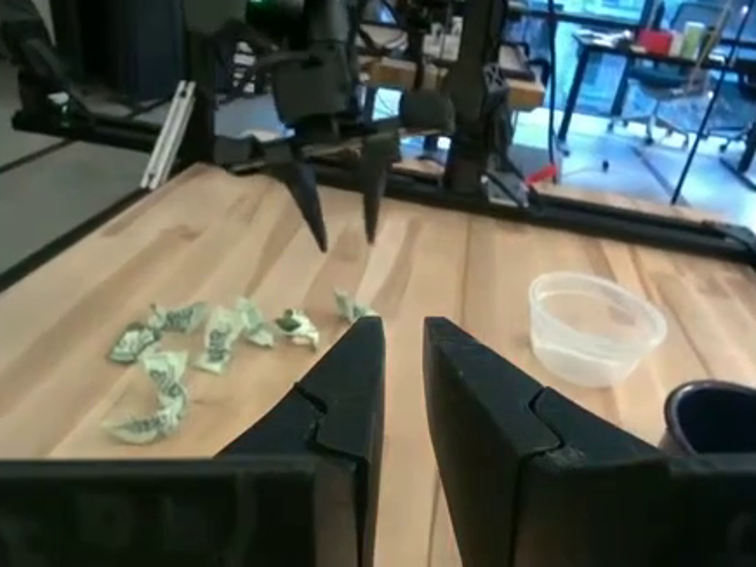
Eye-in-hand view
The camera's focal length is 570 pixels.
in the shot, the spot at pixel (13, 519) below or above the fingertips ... Below
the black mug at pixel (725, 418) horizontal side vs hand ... Right
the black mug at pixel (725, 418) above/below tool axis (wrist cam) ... Down: 140 mm
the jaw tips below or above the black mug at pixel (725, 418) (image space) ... Above
